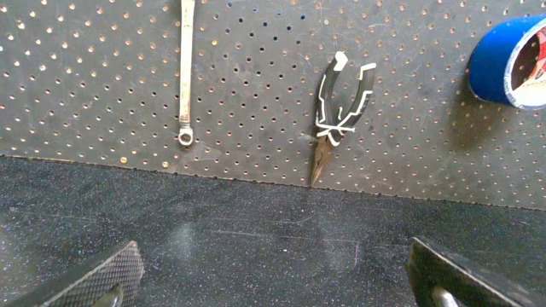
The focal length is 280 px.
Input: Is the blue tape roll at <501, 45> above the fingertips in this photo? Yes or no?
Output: yes
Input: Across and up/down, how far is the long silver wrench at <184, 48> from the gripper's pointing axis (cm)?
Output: left: 10.4 centimetres, up: 4.4 centimetres
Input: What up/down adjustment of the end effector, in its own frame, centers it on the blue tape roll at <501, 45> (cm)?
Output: up: 4.7 centimetres
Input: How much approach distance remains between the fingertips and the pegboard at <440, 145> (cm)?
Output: roughly 27.5 centimetres
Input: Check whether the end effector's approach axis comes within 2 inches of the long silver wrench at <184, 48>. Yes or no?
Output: no
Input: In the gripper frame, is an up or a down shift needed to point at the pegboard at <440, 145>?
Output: down
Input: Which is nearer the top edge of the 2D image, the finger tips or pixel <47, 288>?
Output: the finger tips
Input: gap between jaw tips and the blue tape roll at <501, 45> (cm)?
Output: roughly 34.9 centimetres
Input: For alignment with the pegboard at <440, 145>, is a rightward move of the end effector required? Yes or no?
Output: yes
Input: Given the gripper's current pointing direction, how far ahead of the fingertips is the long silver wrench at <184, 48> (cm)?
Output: roughly 23.9 centimetres
